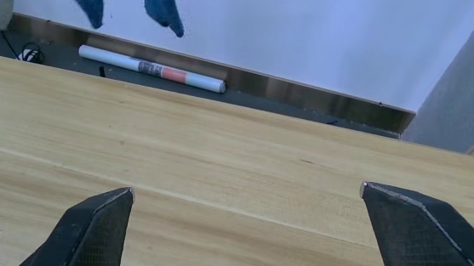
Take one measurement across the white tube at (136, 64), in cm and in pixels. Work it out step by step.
Real size ≈ 57.5 cm
Opposite edges: (79, 50), (224, 87)
Size in pixels = √((224 − 79)² + (87 − 50)²) = 150 px
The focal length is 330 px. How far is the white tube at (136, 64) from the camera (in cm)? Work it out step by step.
Depth = focal length × real size / size in pixels = 330 × 57.5 / 150 = 126.5 cm
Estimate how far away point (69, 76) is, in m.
0.328
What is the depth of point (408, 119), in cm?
111.6
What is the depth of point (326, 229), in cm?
22.4
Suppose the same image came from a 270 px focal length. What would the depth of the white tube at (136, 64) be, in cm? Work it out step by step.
Depth = focal length × real size / size in pixels = 270 × 57.5 / 150 = 103.5 cm
